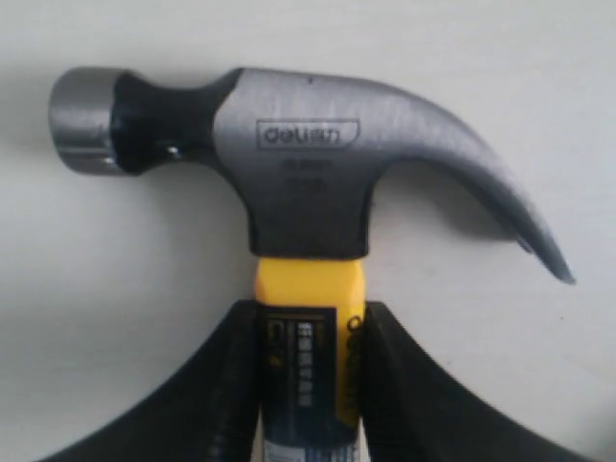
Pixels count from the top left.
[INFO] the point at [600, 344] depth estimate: 12.4 centimeters
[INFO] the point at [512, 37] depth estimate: 10.5 centimeters
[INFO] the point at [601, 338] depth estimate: 12.4 centimeters
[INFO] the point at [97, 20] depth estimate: 10.4 centimeters
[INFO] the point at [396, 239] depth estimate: 11.7 centimeters
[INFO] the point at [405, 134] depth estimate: 8.3 centimeters
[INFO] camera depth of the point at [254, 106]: 8.0 centimeters
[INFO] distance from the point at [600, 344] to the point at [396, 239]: 6.0 centimeters
